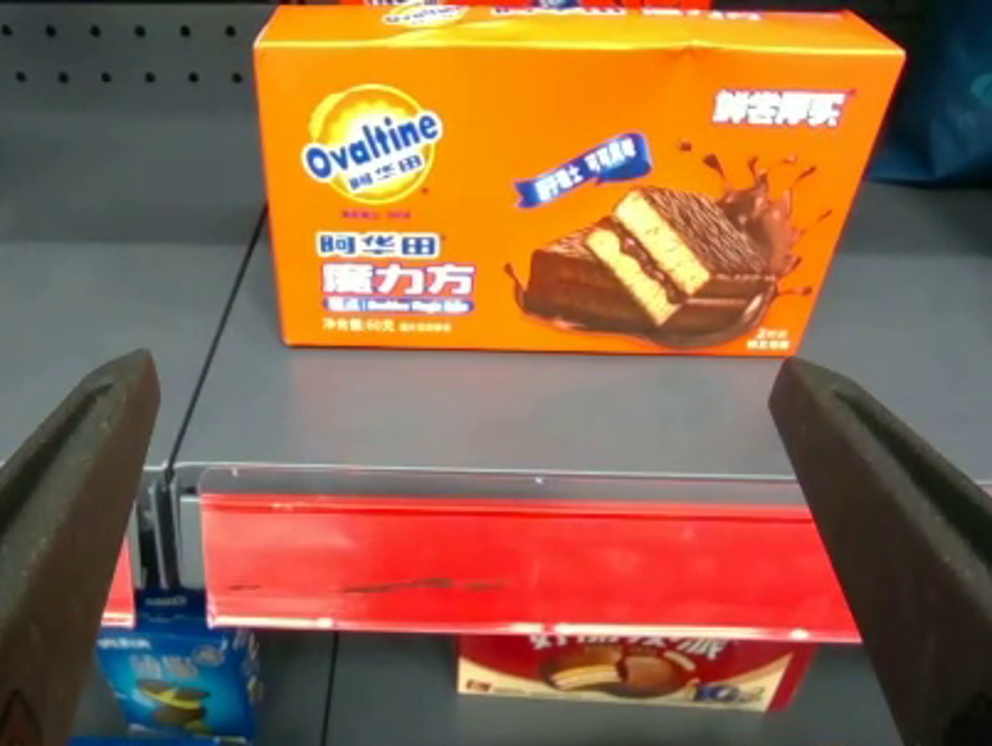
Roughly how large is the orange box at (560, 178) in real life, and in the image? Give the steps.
Actual span ≈ 17.4 cm
Edge pixels: (267, 173), (857, 184)
Apparent span = √((857 - 267)² + (184 - 173)²) = 590 px
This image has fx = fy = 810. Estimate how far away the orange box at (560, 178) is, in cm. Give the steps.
Depth = focal length · actual span / apparent span = 810 · 17.4 / 590 = 23.9 cm
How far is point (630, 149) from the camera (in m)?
0.23
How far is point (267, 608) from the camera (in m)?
0.25
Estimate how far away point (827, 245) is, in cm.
24.8
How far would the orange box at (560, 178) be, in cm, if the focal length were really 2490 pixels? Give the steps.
Depth = focal length · actual span / apparent span = 2490 · 17.4 / 590 = 73.4 cm
